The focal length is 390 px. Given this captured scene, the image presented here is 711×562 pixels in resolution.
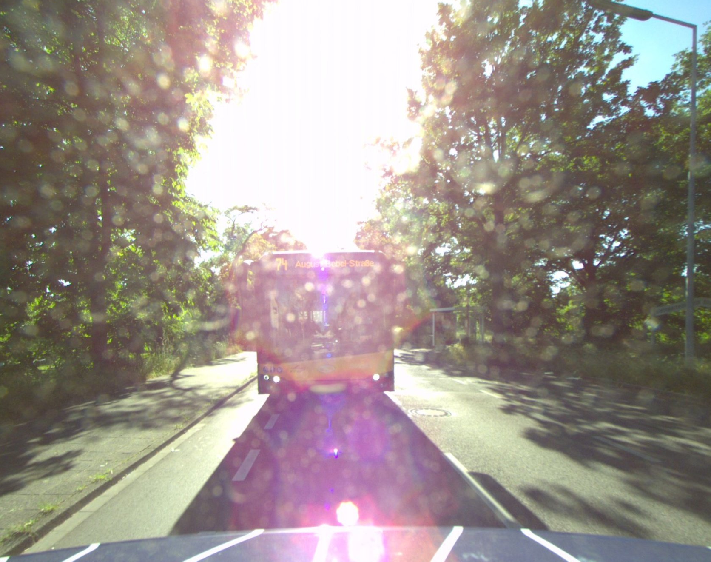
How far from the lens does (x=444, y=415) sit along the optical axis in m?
7.05

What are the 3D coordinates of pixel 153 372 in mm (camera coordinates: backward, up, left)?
(-10774, -2690, 6004)

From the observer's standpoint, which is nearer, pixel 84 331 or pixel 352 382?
pixel 352 382

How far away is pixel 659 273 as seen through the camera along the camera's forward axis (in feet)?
53.8

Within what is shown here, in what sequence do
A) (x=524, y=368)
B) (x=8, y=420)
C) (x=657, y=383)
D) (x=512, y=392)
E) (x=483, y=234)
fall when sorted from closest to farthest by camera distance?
1. (x=8, y=420)
2. (x=657, y=383)
3. (x=512, y=392)
4. (x=524, y=368)
5. (x=483, y=234)

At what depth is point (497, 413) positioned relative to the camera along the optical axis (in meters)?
7.17

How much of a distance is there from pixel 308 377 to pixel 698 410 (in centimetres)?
706

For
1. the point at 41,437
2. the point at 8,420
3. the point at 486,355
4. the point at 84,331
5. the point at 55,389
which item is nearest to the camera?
the point at 41,437

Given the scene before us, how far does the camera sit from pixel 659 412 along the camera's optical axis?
7464mm

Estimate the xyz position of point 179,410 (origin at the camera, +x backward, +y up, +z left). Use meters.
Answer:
(-7.11, -2.53, 3.47)

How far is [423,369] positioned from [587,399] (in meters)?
6.37

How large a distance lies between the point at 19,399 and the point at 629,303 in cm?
2707

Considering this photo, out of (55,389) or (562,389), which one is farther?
(562,389)

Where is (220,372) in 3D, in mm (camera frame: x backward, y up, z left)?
(-12673, -3144, 4667)

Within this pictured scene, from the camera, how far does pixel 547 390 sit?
988 centimetres

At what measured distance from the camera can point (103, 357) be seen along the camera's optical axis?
10.6 m

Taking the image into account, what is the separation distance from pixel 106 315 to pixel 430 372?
1153 cm

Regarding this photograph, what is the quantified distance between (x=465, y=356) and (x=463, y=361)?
0.40 metres

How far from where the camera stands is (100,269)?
34.8ft

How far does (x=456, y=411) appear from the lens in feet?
24.1

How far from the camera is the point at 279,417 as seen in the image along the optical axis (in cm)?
680

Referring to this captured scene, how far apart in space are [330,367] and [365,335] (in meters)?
1.42

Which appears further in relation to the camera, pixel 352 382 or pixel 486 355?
pixel 486 355
